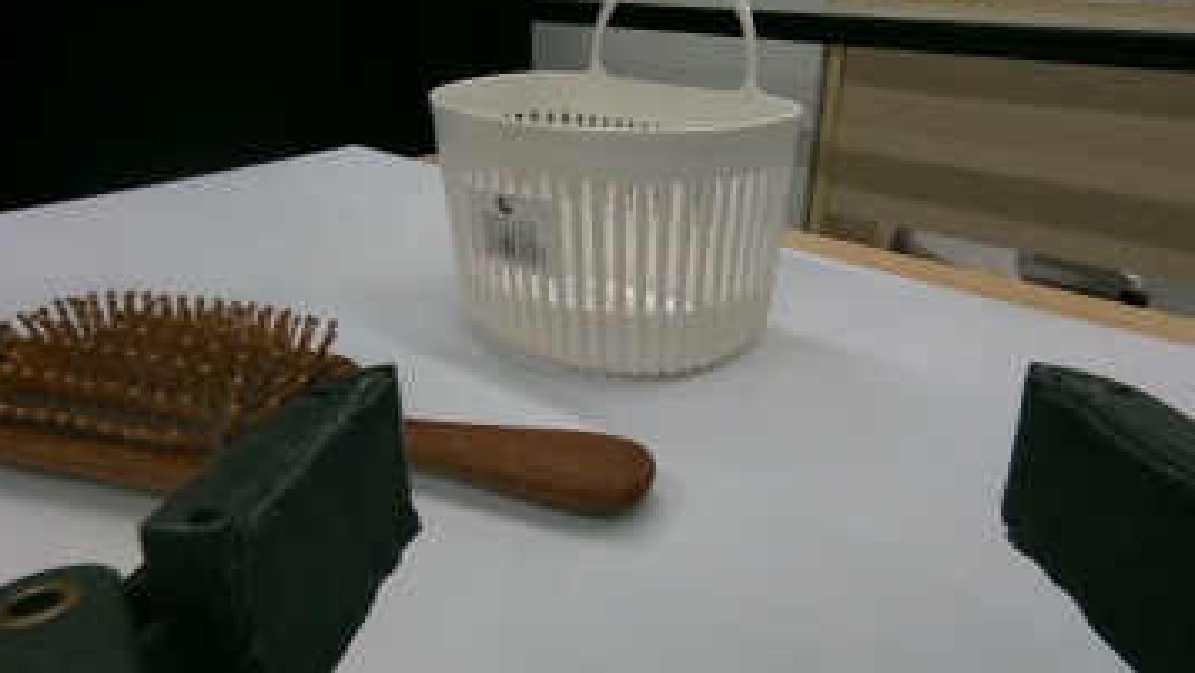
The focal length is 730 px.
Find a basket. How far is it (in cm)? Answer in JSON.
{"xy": [617, 175], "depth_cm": 25.4}
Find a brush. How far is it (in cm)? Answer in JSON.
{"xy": [115, 383], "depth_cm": 23.3}
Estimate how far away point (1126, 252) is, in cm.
124.8
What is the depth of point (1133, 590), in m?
0.078
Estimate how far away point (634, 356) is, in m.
0.291
